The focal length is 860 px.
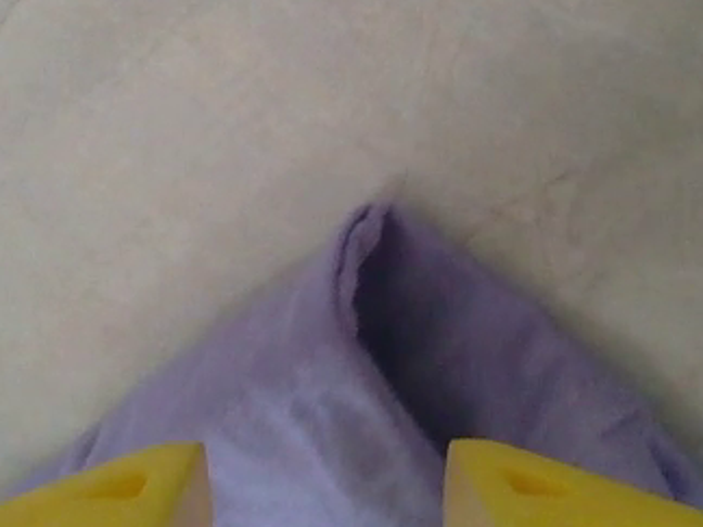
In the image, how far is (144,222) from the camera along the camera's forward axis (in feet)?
0.48

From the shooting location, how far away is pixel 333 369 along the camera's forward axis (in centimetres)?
12.2

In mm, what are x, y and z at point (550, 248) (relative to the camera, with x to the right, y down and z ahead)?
(28, -2, 124)

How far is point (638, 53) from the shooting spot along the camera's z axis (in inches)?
4.30

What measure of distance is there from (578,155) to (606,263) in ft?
0.05

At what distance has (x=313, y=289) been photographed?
127mm

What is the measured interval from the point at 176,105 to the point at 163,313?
3.9 centimetres

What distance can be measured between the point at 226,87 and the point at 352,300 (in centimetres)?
3.9

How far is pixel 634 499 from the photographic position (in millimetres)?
79

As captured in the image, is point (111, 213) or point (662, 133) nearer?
point (662, 133)

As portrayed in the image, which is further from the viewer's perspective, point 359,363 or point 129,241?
point 129,241

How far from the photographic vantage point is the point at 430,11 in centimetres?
11.6

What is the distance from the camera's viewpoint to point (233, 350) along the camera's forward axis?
0.13 metres

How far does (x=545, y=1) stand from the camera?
111 millimetres

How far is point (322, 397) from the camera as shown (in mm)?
123

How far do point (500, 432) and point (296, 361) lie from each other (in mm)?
32

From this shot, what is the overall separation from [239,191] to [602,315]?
59mm

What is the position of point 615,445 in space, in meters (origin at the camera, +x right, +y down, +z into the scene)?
(0.037, 0.025, 0.125)

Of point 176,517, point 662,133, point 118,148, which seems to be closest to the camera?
point 176,517

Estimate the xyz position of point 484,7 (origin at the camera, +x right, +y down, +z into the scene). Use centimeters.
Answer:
(1.8, -3.5, 11.4)

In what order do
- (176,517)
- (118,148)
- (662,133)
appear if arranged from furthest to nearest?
(118,148), (662,133), (176,517)

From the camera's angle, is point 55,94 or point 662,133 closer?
point 662,133

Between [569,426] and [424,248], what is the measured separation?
3.2cm
